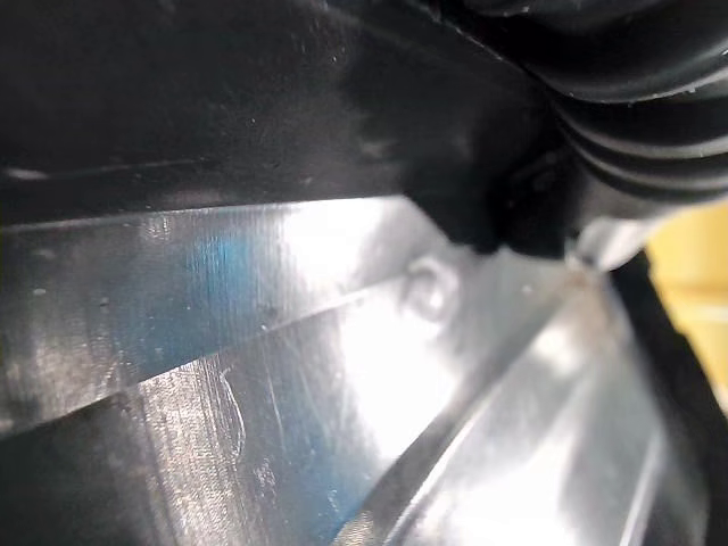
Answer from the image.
the spot at (x=82, y=17) camera range: 3.6 centimeters.
the spot at (x=263, y=182) depth from viewpoint: 6.5 centimeters.
the spot at (x=297, y=81) z distance from camera: 4.8 centimeters.
sensor-to-spot at (x=181, y=80) distance: 4.2 centimeters.
the spot at (x=306, y=105) camera distance: 5.4 centimeters.
the spot at (x=283, y=176) / the spot at (x=181, y=80) distance: 2.5 centimeters.
depth to the spot at (x=104, y=211): 5.1 centimeters.
